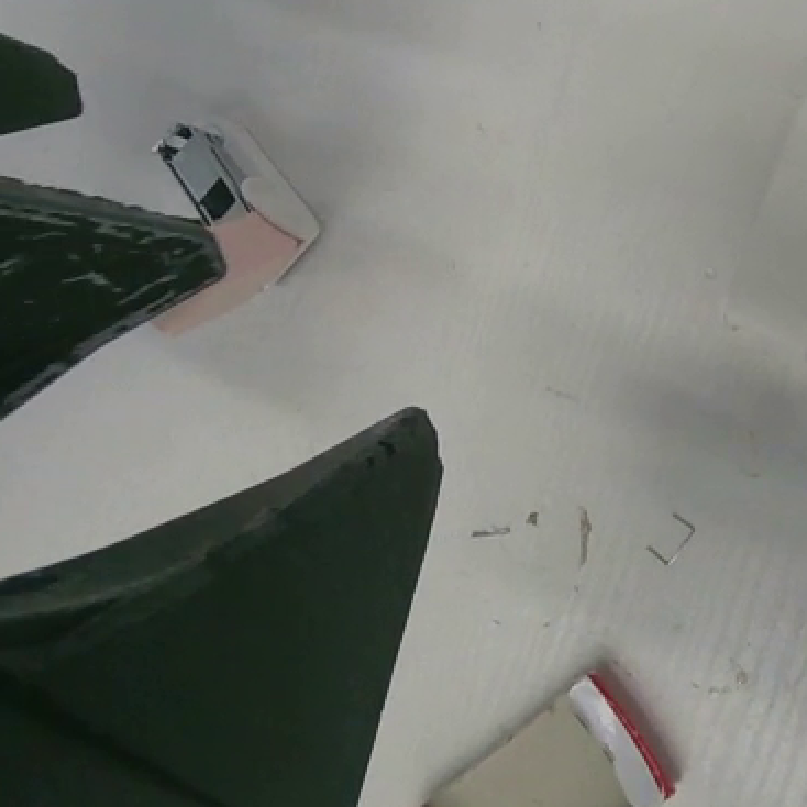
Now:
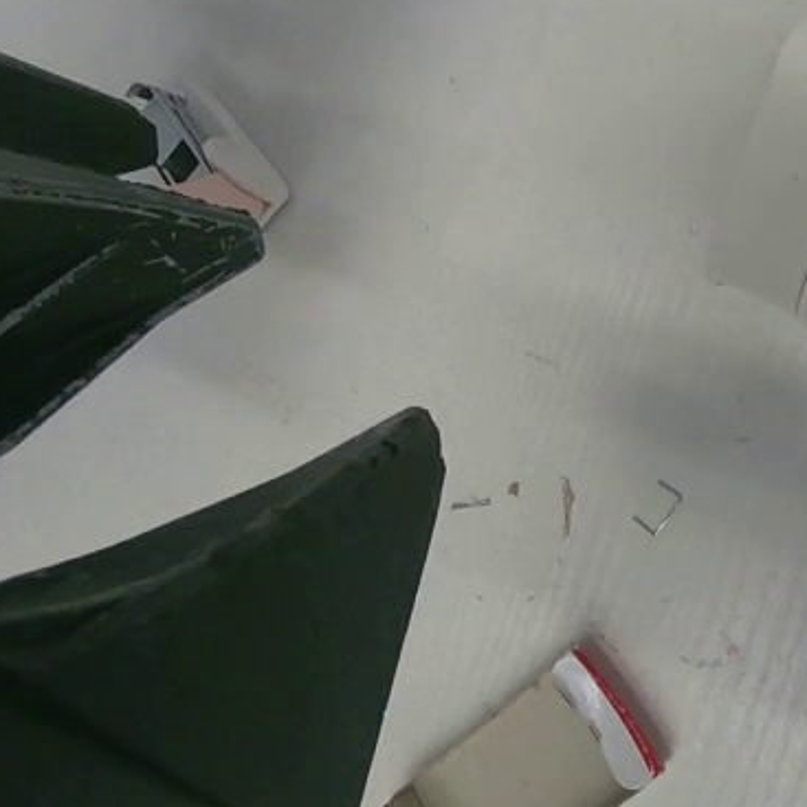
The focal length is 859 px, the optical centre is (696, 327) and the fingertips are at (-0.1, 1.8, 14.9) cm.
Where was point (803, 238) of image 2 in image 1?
out of view
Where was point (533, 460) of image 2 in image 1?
[551, 491]
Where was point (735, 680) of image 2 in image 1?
[744, 706]
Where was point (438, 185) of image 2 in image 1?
[464, 226]
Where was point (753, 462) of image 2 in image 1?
[763, 497]
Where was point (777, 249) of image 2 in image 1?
[791, 298]
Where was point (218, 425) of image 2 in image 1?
[244, 452]
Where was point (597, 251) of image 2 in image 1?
[616, 293]
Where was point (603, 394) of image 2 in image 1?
[621, 429]
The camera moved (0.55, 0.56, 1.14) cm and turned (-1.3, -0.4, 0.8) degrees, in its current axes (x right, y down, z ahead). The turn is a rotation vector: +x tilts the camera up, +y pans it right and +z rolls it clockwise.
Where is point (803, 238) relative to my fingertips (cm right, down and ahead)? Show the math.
In image 1: out of view, so can't triangulate
Depth ≈ 18.4 cm
Right of the camera = (x − centre x) × depth / focal length = (803 − 696) × 18.4 / 859 = 2.3 cm
Down from the camera = (y − centre y) × depth / focal length = (238 − 327) × 18.4 / 859 = -1.9 cm
From the fingertips = (right, down, depth) − fingertips = (2.3, -1.9, 18.4) − (-0.1, 1.8, 14.9) = (2.4, -3.7, 3.5) cm
Between the fingers? no
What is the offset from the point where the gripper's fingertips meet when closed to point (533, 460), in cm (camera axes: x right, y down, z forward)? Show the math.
In image 1: (551, 491)
Lens distortion: small
With the camera's turn undone = (551, 491) rotated by (1.3, 0.4, -0.8) degrees = (560, 473)
Disparity in x = 560 − 533 = 27 px
Pixels from centre = 560 − 696 = -136 px
Depth = (focal length × move right − pixels from centre × move ahead) / disparity = (859 × 0.55 − (-136) × 1.14) / 27 = (472.45 − (-155.04)) / 27 = 627.49 / 27 = 23.2 cm
Right of the camera = (x − centre x) × depth / focal length = (533 − 696) × 23.2 / 859 = -4.4 cm
Down from the camera = (y − centre y) × depth / focal length = (460 − 327) × 23.2 / 859 = 3.6 cm
From the fingertips = (right, down, depth) − fingertips = (-4.4, 3.6, 23.2) − (-0.1, 1.8, 14.9) = (-4.3, 1.8, 8.3) cm
Between the fingers? no
